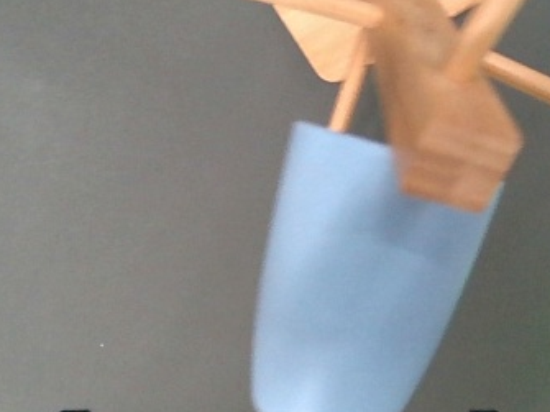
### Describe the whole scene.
A structure with tan rods, a blocky piece and a flat panel with a rounded corner sits at the top right of the photo. A blue panel extends from it toward the bottom edge. The background is a plain dark grey surface, and the picture is somewhat blurry.

### Depth ordering question: the spot at pixel <444, 394> in front of the spot at pixel <534, 251> relative to the camera?
no

### How far away from the viewer does the spot located at <360, 292> sit?
About 22.0 centimetres from the camera.

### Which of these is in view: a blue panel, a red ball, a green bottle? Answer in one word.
Panel

### From the camera, how far is the spot at pixel <296, 194>?
It's about 22.8 centimetres away.

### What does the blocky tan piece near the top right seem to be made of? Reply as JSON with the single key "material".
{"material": "wood"}

